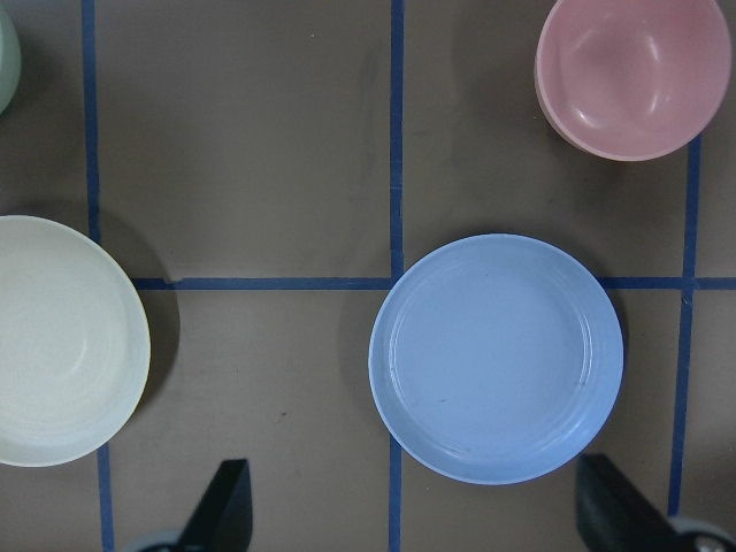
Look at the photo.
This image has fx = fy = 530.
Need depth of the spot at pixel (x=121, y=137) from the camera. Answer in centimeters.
approx. 42.6 cm
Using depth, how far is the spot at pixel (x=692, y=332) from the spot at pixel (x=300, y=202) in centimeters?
approx. 34.3 cm
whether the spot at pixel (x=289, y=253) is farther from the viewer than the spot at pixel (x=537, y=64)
yep
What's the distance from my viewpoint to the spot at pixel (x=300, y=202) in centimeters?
approx. 43.2 cm
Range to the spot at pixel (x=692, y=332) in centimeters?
approx. 44.2 cm
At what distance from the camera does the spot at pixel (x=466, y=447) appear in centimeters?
approx. 44.3 cm
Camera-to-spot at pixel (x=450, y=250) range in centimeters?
approx. 41.6 cm
